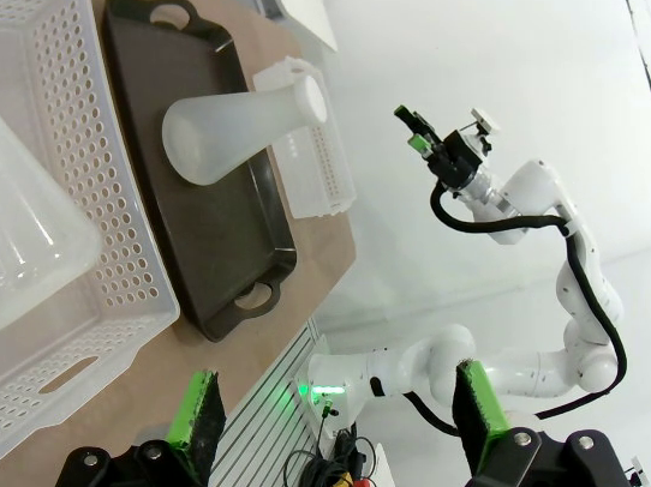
**Question:** How far is the spot at (145, 5) from me, looking through this camera?
**Answer:** ~419 millimeters

**Question:** The flask at (236, 133) — depth?
**Answer:** ~435 millimeters

**Question:** Estimate the camera's range to the spot at (278, 396).
**Answer:** ~897 millimeters

**Question:** Straight-line distance, the flask at (236, 133) to the spot at (292, 37)?
**Answer:** ~695 millimeters

**Question:** is the camera less than 3300 millimeters away from the spot at (402, 203)
**Answer:** yes

**Question:** Camera-to-spot at (165, 162) range?
**Answer:** ~447 millimeters

**Question:** Does the spot at (292, 37) sit beyond the 660 millimeters mark from the camera?
**Answer:** yes

**Question:** Please tell me the depth of the spot at (25, 59) as seen from the camera.
**Answer:** ~279 millimeters

